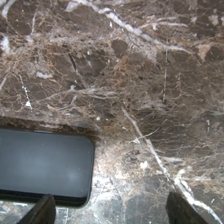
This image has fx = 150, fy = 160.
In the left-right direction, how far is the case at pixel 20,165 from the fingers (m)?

left 0.096 metres

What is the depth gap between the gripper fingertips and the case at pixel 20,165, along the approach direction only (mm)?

58 millimetres

